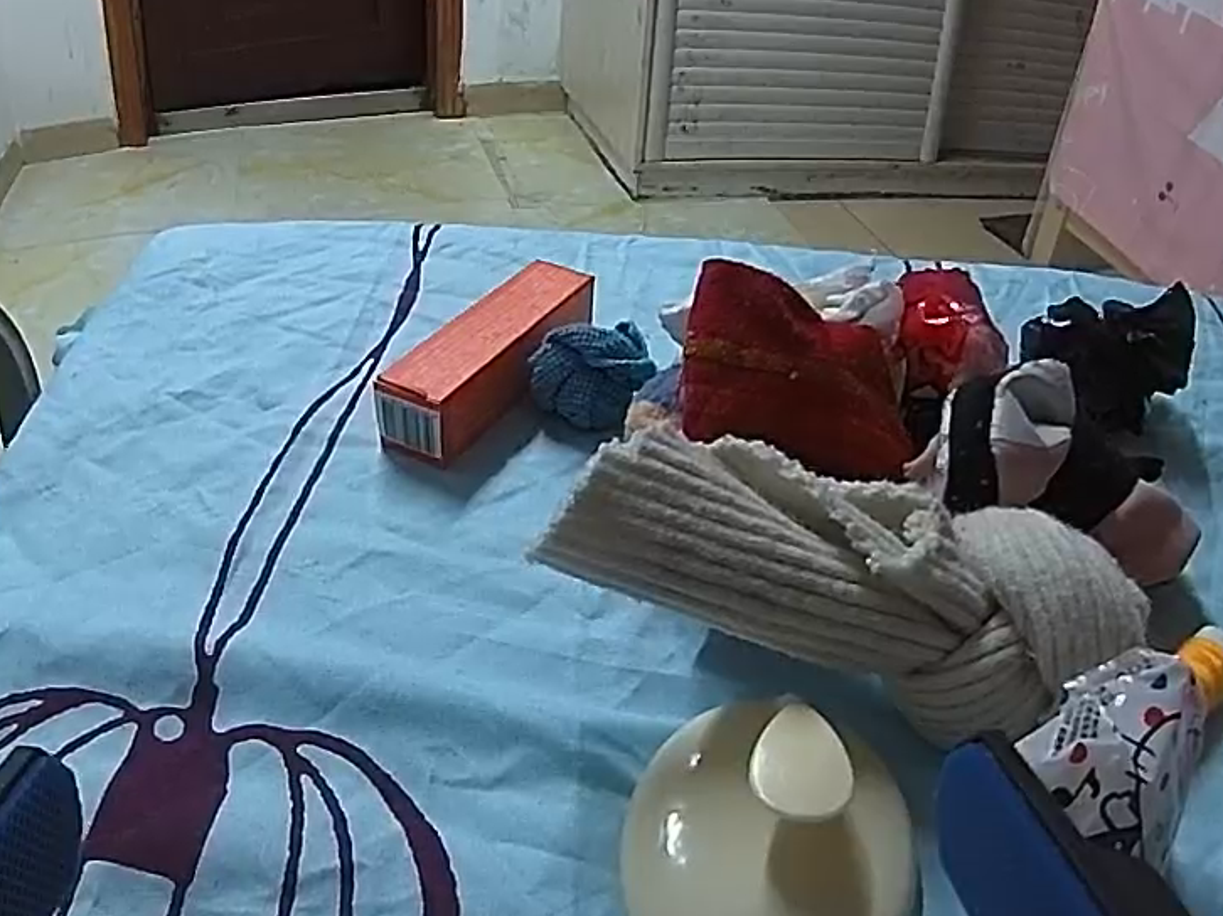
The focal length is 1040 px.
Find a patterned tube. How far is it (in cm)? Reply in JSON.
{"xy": [1136, 726], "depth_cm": 16.6}
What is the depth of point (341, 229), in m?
0.416
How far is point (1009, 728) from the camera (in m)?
0.202
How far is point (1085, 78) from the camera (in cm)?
160.2
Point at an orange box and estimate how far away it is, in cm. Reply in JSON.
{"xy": [482, 364], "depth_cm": 30.5}
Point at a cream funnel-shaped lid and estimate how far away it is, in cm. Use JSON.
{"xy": [774, 878], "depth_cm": 18.3}
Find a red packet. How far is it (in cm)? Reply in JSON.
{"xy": [944, 324], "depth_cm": 27.4}
